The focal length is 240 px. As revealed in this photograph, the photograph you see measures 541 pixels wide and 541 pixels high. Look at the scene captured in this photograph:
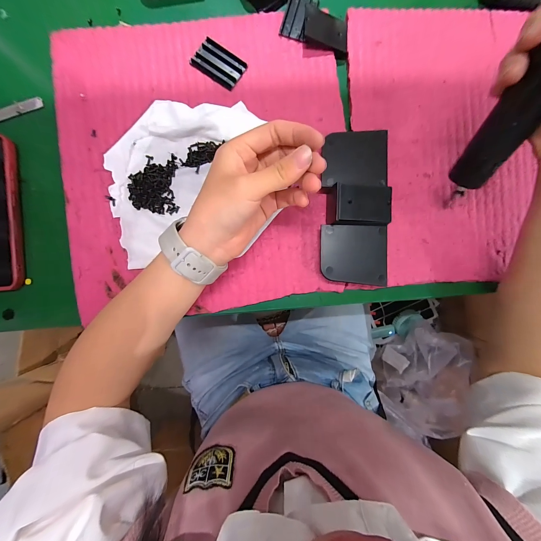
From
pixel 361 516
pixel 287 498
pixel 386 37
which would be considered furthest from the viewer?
pixel 386 37

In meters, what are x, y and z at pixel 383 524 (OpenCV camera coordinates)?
(0.066, 0.149, 0.142)

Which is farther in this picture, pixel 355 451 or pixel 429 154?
pixel 429 154

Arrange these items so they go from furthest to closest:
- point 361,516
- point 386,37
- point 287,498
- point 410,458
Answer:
point 386,37, point 410,458, point 287,498, point 361,516

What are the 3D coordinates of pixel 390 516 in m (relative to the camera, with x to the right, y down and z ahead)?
(0.071, 0.147, 0.145)

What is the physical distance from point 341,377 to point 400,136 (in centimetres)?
35.9

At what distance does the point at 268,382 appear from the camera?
1.321 ft

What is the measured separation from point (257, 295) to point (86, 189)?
8.57 inches

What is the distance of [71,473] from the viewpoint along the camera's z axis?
0.18m

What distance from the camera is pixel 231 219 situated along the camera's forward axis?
18.1cm

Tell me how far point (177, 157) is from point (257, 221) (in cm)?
12.6

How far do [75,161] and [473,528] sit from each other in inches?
18.08

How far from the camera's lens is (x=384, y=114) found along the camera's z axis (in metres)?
0.28

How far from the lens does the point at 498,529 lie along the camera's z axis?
0.511ft

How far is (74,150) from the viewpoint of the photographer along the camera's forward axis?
0.26 metres

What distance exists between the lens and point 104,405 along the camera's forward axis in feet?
0.78

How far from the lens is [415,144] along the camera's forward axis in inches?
11.11

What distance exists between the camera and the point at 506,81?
177 millimetres

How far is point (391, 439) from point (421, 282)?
16.7 centimetres

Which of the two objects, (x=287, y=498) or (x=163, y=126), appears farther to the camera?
(x=163, y=126)

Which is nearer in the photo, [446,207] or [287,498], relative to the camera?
[287,498]

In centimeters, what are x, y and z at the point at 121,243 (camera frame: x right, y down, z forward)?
(-16.0, -2.9, 26.0)

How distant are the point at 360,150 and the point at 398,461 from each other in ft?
0.99
